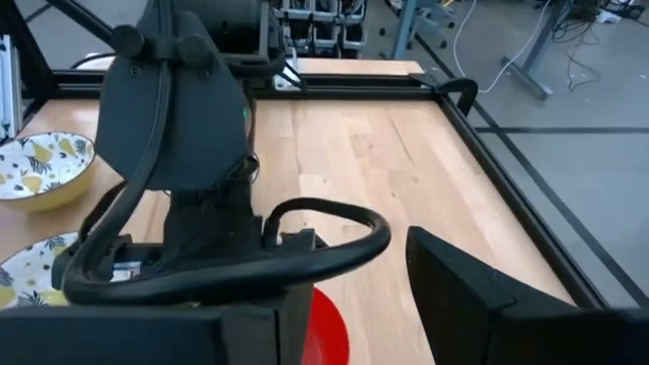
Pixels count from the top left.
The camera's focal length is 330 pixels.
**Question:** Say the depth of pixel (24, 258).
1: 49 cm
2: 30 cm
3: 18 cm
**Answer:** 2

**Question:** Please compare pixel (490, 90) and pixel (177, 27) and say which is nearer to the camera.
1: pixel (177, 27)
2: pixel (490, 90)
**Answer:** 1

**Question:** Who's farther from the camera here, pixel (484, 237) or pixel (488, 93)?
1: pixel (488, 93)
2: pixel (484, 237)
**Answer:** 1

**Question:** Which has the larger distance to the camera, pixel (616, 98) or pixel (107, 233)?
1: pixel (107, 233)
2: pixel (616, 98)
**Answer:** 2

